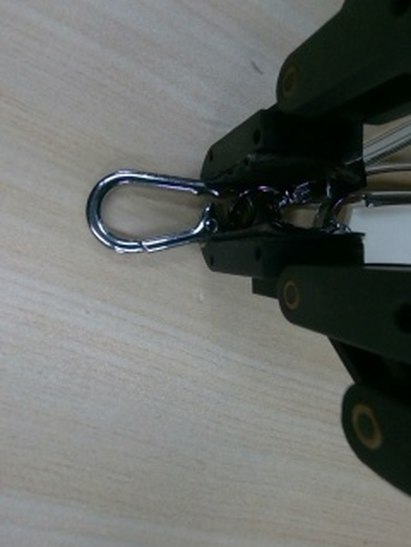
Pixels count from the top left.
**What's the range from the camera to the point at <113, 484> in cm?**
It's 10.5 centimetres away.

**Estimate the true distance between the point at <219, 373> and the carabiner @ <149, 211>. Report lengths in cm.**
Looks like 5.1 centimetres.

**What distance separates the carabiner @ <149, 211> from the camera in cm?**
Estimated at 9.9 centimetres.

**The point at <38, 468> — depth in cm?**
9.9 centimetres, roughly.

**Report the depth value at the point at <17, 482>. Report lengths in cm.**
Its depth is about 9.8 centimetres.

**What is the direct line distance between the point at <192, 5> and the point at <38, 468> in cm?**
About 13.1 centimetres apart.

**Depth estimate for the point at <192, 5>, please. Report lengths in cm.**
Its depth is about 9.8 centimetres.

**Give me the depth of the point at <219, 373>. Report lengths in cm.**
Roughly 11.1 centimetres from the viewpoint.

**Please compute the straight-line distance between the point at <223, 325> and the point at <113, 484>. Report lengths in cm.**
roughly 5.2 centimetres

